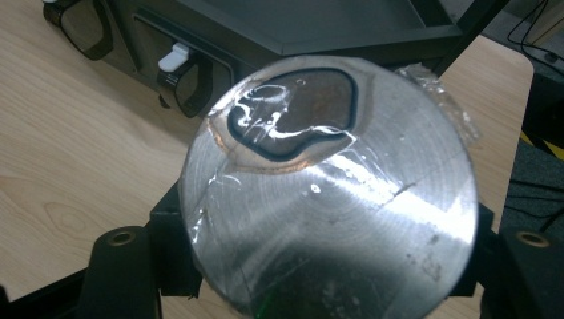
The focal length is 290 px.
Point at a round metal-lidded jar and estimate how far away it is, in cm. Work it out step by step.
Pixel: (329, 185)
Opposite edges: (178, 187), (475, 187)
Size in pixels = 475 - 178 = 297 px
Actual size ~ 7.4 cm
Distance = focal length * actual size / size in pixels = 290 * 7.4 / 297 = 7.2 cm
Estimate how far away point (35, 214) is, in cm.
25.9
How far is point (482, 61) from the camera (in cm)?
39.0
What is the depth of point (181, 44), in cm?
19.6
